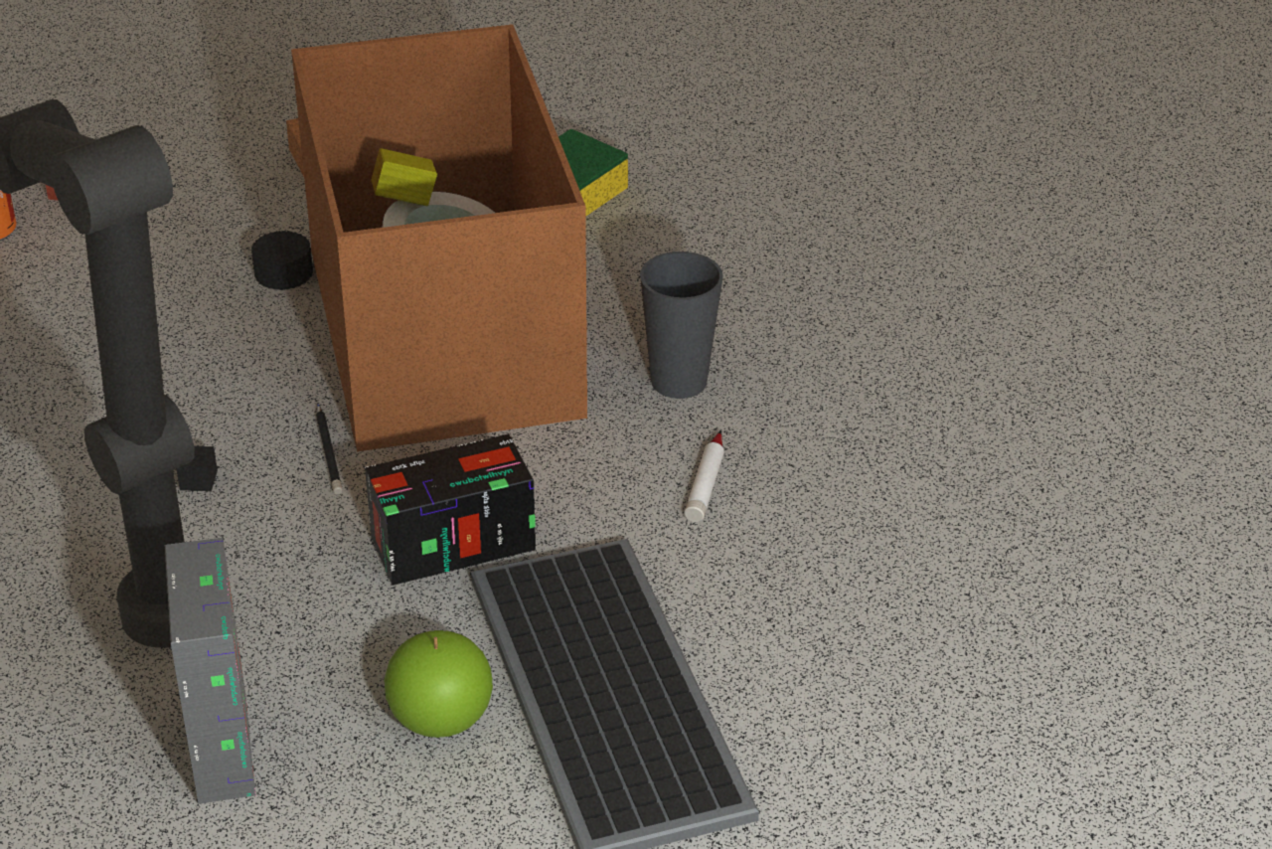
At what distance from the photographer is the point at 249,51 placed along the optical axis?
2.445 meters

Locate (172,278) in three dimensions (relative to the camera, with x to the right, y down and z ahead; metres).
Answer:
(-0.432, -0.136, 2.120)

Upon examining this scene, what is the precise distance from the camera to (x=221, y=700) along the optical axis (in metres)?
1.564

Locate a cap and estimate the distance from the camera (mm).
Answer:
(282, 259), 2094 mm

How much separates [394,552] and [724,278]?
501 mm

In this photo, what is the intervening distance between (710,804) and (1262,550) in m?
0.538

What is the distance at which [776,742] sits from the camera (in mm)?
1675

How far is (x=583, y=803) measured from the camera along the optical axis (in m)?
1.605

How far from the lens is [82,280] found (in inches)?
83.34

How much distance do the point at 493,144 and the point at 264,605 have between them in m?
0.548

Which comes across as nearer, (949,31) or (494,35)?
(494,35)

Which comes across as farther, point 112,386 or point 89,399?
point 89,399

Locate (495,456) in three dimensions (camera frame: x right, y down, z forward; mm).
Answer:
(-112, 26, 1807)

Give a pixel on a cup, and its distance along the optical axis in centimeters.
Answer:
(680, 320), 192.3 centimeters

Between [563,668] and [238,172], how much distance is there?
78.1cm

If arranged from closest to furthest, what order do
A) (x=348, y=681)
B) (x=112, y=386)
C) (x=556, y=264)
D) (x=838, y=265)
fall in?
(x=112, y=386) < (x=348, y=681) < (x=556, y=264) < (x=838, y=265)

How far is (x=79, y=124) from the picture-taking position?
7.636 feet

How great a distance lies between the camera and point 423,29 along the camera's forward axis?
8.149ft

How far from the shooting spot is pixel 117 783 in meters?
1.639
